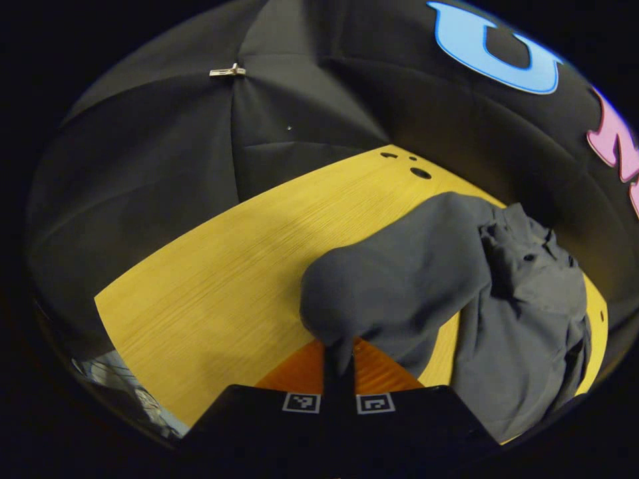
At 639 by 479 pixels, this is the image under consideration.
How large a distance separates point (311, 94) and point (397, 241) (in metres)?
0.523

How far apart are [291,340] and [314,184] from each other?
0.916 ft

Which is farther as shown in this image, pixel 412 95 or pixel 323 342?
pixel 412 95

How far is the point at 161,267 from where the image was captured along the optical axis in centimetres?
18.8

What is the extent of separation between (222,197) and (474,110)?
0.721 meters

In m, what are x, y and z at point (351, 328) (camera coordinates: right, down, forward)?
(0.022, 0.074, 0.142)

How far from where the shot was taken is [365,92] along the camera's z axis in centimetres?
44.8

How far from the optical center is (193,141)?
0.431 metres

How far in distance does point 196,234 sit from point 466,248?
32.6 centimetres

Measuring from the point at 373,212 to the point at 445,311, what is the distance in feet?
0.635

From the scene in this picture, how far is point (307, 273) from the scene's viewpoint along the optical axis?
0.598ft

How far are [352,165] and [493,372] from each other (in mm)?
471

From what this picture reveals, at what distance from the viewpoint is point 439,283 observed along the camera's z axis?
0.187 meters

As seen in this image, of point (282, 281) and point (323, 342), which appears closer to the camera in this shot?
point (323, 342)

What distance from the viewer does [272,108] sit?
1.547ft

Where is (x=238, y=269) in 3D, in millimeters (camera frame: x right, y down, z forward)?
(-83, 34, 204)

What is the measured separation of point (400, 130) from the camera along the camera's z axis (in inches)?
19.88

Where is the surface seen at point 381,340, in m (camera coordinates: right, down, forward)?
(0.046, 0.089, 0.143)

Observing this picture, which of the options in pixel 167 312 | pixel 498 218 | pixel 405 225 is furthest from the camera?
pixel 498 218

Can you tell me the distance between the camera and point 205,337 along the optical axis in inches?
5.69

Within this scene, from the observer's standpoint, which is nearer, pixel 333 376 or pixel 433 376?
pixel 333 376

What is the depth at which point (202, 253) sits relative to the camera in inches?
8.38

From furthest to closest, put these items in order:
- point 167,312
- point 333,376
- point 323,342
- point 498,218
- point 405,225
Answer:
point 498,218 → point 405,225 → point 167,312 → point 323,342 → point 333,376
